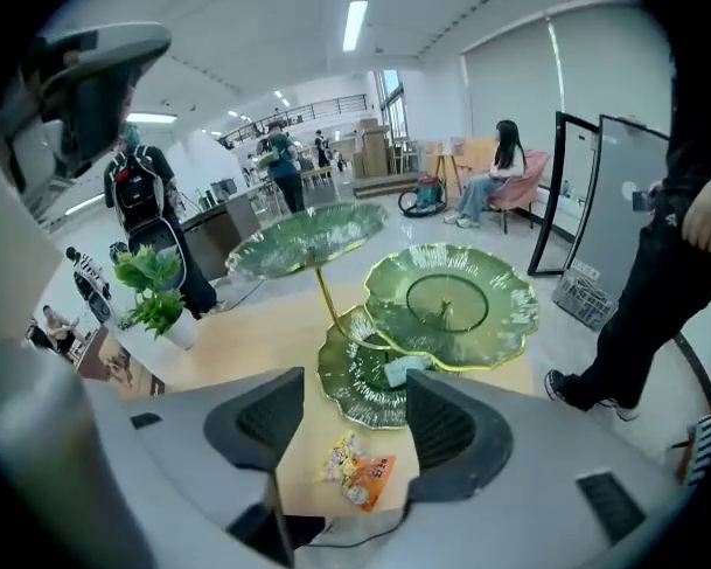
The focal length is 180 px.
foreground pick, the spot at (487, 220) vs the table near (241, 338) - the table near (241, 338)
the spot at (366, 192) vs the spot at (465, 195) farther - the spot at (366, 192)
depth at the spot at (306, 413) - 26 cm
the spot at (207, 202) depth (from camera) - 138 cm
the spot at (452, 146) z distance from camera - 176 cm
